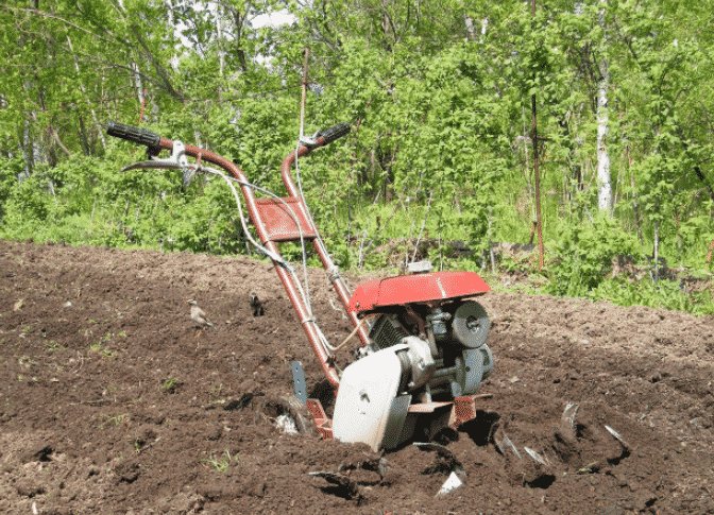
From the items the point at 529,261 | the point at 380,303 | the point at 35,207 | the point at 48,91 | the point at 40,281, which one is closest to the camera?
the point at 380,303

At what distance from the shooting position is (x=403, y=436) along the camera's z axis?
9.05ft

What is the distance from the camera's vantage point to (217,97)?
10820mm

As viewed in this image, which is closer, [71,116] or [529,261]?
[529,261]

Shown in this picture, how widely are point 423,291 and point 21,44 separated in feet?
45.3

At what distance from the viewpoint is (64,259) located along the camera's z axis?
22.8 ft

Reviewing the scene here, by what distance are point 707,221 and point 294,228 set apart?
14.3 feet

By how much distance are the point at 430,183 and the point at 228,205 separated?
2.58 m

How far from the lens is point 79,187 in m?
10.4

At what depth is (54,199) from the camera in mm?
10297

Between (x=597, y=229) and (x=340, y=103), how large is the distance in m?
3.28

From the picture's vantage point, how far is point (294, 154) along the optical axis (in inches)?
149

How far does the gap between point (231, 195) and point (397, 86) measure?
2.46 m

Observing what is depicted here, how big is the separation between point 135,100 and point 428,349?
15.4m

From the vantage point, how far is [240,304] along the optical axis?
17.4 feet

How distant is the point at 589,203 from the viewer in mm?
6043

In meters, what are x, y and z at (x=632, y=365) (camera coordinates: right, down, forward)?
(1.74, 0.69, 3.95)

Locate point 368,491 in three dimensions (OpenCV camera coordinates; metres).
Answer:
(0.05, 0.95, 2.54)

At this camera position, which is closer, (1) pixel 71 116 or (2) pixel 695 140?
(2) pixel 695 140

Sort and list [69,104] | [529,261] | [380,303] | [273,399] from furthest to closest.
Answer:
[69,104]
[529,261]
[273,399]
[380,303]

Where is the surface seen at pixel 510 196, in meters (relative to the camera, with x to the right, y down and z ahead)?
(2.19, -0.86, 8.90)

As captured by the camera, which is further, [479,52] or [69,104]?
[69,104]

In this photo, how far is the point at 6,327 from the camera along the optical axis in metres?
4.51
